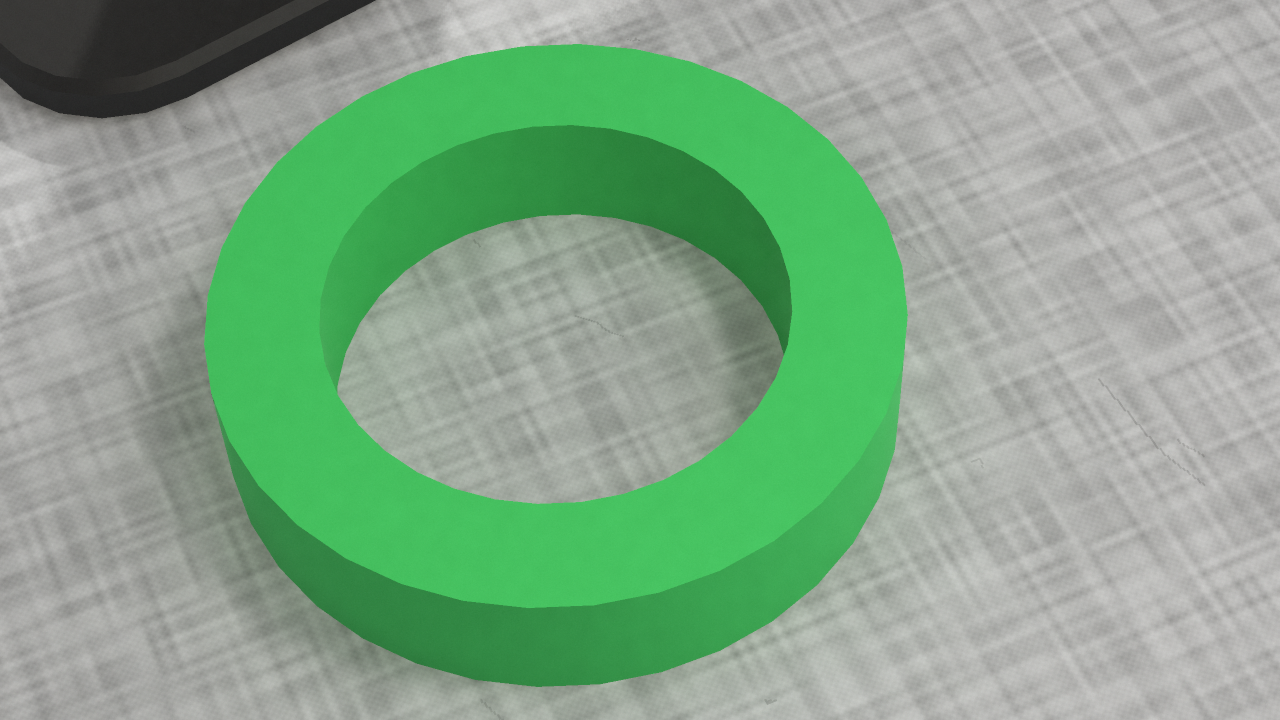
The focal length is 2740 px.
The direct distance between the surface at (1278, 302) and the surface at (636, 494) works out to 123 mm.
A straight line from the surface at (790, 343) to the surface at (453, 166) would be 70 mm long.
A string stretched from the surface at (555, 65) to the surface at (898, 180) would measure 65 mm.
The picture puts the surface at (1278, 302) at a depth of 467 mm.
From where the picture was taken, the surface at (790, 343) is about 435 mm away.
The z-distance from the camera to the surface at (898, 180) is 485 mm.
